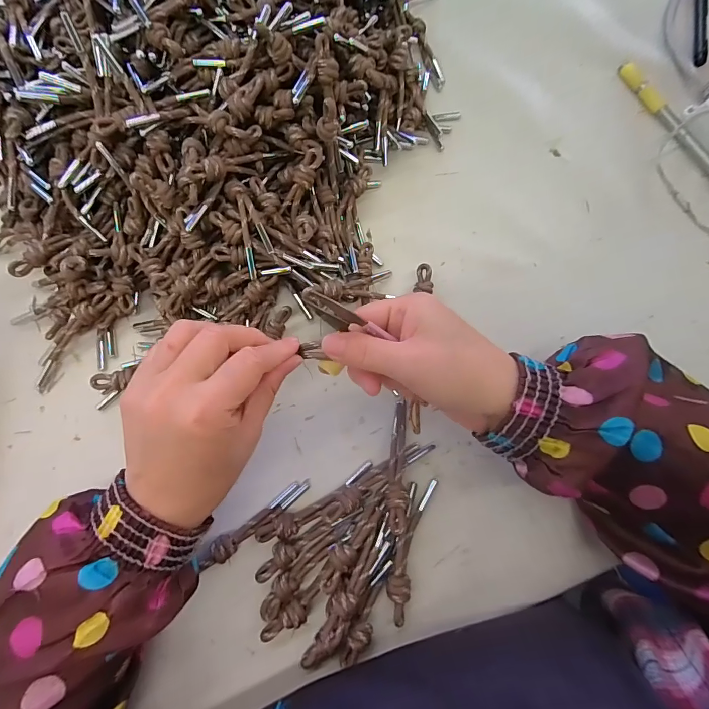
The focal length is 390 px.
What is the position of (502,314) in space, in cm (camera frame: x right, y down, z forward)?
(12.5, -3.5, 33.6)

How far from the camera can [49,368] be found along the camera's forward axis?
310 mm

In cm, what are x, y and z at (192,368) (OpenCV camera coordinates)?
(-8.3, 0.6, 20.1)

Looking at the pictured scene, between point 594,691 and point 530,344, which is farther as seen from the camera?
point 530,344

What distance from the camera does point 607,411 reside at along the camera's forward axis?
21.0cm

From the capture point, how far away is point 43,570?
198 mm

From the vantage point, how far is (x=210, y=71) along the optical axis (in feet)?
0.95

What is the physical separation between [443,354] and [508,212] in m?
0.20

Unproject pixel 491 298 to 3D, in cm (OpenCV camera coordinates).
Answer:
(11.7, -4.9, 33.7)

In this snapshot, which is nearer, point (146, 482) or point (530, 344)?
point (146, 482)

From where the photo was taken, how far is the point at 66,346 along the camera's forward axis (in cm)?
31.6

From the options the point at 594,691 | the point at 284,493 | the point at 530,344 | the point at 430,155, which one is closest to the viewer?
the point at 594,691

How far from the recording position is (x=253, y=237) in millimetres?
291

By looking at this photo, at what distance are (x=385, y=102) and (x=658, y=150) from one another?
0.813 feet

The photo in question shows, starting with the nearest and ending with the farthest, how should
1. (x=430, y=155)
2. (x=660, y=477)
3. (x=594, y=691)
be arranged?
(x=594, y=691) → (x=660, y=477) → (x=430, y=155)

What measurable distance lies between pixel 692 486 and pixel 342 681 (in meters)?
0.22

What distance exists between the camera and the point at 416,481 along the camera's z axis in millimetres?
293

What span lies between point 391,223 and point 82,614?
0.33m

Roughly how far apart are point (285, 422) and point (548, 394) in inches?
7.25

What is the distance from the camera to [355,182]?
322 mm

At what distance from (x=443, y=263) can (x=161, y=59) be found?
27.3 cm

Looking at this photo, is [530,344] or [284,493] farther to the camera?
[530,344]

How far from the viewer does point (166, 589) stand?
8.54 inches
